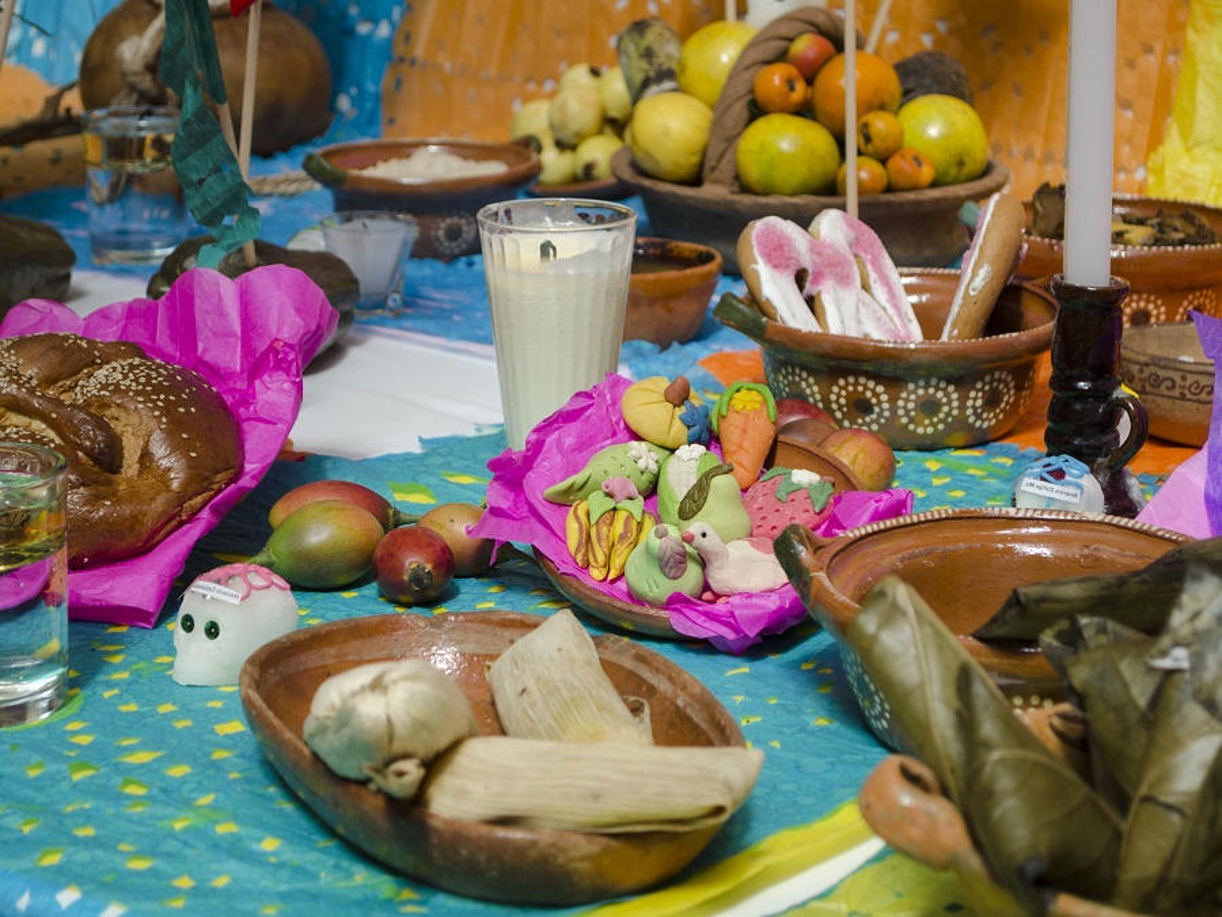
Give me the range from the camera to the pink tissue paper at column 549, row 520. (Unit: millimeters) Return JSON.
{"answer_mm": 1118}
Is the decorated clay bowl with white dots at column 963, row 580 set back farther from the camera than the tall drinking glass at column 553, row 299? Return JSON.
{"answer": false}
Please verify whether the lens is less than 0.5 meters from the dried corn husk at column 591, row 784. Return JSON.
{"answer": false}
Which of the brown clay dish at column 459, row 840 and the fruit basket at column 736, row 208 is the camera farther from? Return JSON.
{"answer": "fruit basket"}
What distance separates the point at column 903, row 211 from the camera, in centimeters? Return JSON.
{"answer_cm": 170.2}
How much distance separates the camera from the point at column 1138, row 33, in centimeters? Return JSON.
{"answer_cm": 192.2}
